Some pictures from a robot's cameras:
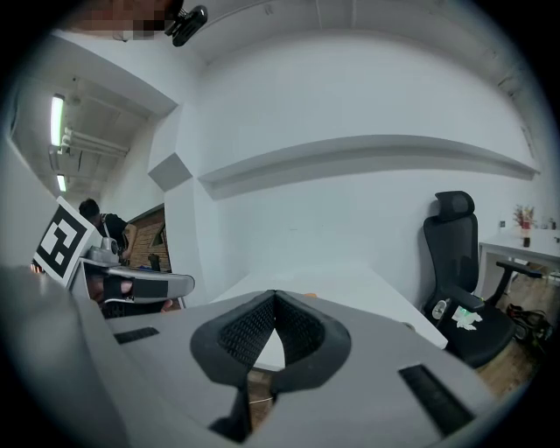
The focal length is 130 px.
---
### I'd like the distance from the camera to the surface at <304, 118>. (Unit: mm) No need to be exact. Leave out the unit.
629

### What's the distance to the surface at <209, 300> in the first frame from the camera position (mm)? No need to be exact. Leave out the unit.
777

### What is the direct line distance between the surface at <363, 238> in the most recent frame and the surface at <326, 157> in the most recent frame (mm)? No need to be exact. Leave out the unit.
546

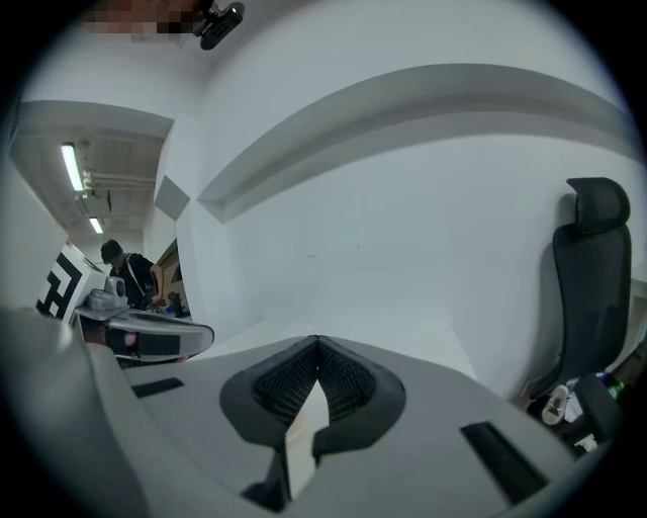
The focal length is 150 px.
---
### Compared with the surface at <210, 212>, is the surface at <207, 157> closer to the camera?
yep

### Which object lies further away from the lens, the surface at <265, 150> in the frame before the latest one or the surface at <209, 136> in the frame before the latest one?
surface at <209, 136> in the frame before the latest one

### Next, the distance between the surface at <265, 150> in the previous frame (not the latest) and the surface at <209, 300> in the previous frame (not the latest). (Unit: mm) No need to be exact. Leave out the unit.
1038

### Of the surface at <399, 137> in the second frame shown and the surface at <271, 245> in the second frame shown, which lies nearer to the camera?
surface at <399, 137> in the second frame shown

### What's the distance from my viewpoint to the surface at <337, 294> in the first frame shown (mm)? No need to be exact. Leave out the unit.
493

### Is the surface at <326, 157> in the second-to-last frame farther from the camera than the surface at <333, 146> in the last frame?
yep

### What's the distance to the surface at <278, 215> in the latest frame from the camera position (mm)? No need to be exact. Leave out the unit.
624

